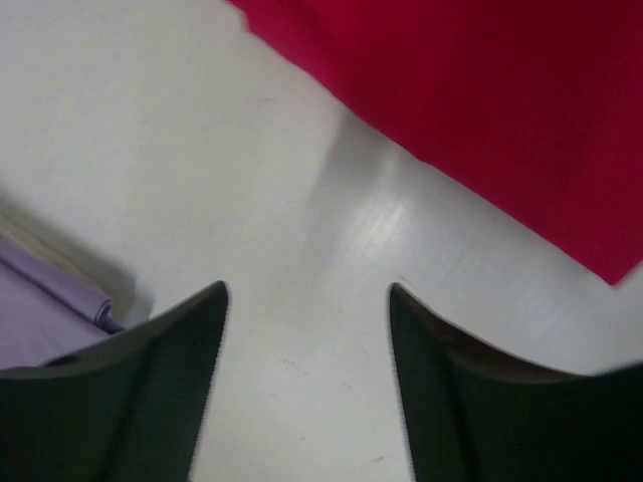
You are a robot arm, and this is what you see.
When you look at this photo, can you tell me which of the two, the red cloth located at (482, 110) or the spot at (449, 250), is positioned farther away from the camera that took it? The spot at (449, 250)
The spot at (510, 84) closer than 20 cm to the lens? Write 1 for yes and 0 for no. 1
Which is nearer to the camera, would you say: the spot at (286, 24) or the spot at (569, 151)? The spot at (569, 151)
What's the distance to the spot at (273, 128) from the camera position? Roughly 21.0 cm
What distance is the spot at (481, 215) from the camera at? Roughly 19.2 cm
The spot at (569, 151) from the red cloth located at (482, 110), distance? Roughly 3.8 cm
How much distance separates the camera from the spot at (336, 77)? Roughly 18.6 cm
